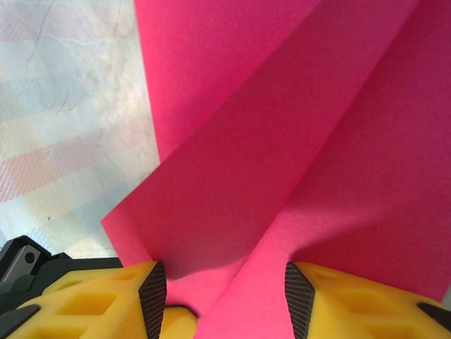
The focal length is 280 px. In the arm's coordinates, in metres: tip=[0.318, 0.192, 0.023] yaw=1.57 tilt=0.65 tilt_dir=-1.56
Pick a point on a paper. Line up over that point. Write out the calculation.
Paper: at (373, 188)
Going straight down, the gripper lands at: (227, 274)
Gap right in the image ≈ 0.035 m
Gap up in the image ≈ 0.040 m
Image right, in the arm's axes = (cos(yaw), sin(yaw)) = (cos(1.57), sin(1.57)) = (0.001, 1.000)
Image up, in the arm's axes = (-sin(yaw), cos(yaw)) = (-1.000, 0.001)
Move = gap right * image right + gap up * image up = 0.035 * (0.001, 1.000) + 0.040 * (-1.000, 0.001) = (-0.040, 0.035) m
Goal = tip + move = (0.318, 0.192) + (-0.040, 0.035) = (0.278, 0.227) m
Length of the move = sqrt((-0.040)^2 + 0.035^2) = 0.053 m
Lined up already (within 0.02 m)? 0.053 >= 0.02, so no
